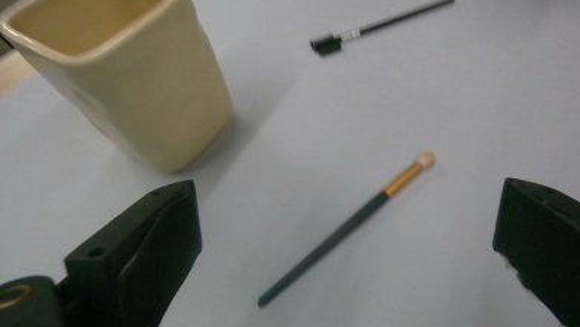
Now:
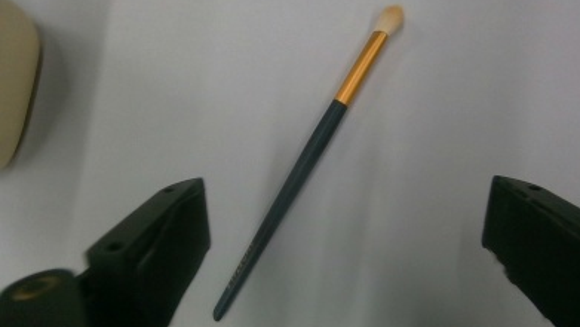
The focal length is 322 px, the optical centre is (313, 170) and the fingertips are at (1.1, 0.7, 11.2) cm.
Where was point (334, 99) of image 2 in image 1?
[382, 190]
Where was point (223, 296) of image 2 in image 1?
[269, 290]
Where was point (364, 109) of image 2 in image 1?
[400, 203]
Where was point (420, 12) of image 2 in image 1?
[447, 159]
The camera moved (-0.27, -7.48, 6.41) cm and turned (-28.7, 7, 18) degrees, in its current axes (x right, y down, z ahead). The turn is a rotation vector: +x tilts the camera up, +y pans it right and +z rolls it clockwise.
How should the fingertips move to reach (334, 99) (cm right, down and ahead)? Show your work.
Match in image 1: (382, 190)
Lens distortion: small
Without the rotation = (382, 190) rotated by (28.7, -7, -18) degrees = (323, 3)
Disparity in y = 3 - 99 = -96 px
Pixels from centre = 3 - 170 = -167 px
Depth = (focal length * move down - pixels from centre * move ahead) / disparity = (322 * (-7.48) - (-167) * 6.41) / (-96) = (-2408.56 - (-1070.47)) / (-96) = -1338.09 / (-96) = 13.9 cm
Right of the camera = (x - centre x) * depth / focal length = (334 - 313) * 13.9 / 322 = 0.9 cm
Down from the camera = (y - centre y) * depth / focal length = (99 - 170) * 13.9 / 322 = -3.1 cm
From the fingertips = (right, down, depth) - fingertips = (0.9, -3.1, 13.9) - (1.1, 0.7, 11.2) = (-0.2, -3.8, 2.7) cm
If I closed now, would that point be between the fingertips? no
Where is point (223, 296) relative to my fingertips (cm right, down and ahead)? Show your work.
Match in image 1: (269, 290)
Lens distortion: small
Without the rotation = (269, 290) rotated by (28.7, -7, -18) degrees = (245, 140)
Disparity in y = 140 - 296 = -156 px
Pixels from centre = 140 - 170 = -30 px
Depth = (focal length * move down - pixels from centre * move ahead) / disparity = (322 * (-7.48) - (-30) * 6.41) / (-156) = (-2408.56 - (-192.3)) / (-156) = -2216.26 / (-156) = 14.2 cm
Right of the camera = (x - centre x) * depth / focal length = (223 - 313) * 14.2 / 322 = -4.0 cm
Down from the camera = (y - centre y) * depth / focal length = (296 - 170) * 14.2 / 322 = 5.6 cm
From the fingertips = (right, down, depth) - fingertips = (-4.0, 5.6, 14.2) - (1.1, 0.7, 11.2) = (-5.1, 4.9, 3.0) cm
If I closed now, would that point be between the fingertips? no
